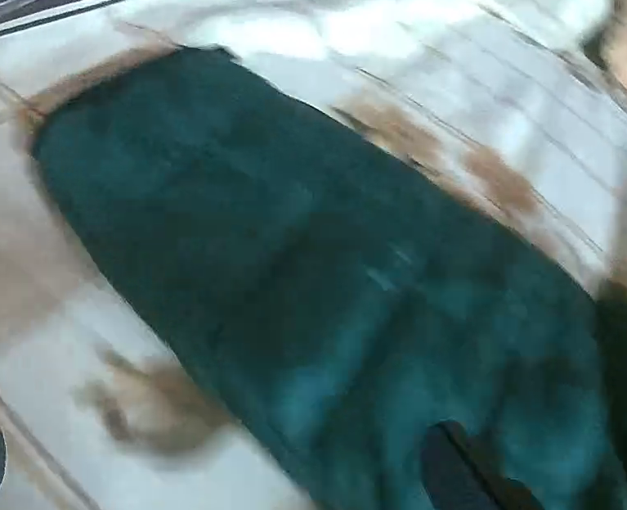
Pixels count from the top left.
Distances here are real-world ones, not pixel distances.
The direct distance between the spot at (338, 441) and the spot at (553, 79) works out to 0.46 meters.
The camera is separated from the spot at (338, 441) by 0.14 meters.
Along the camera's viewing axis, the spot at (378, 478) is 0.14 meters out.
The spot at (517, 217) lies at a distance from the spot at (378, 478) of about 0.19 meters.
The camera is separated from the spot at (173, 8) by 0.30 meters.
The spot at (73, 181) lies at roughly 0.17 meters from the camera.
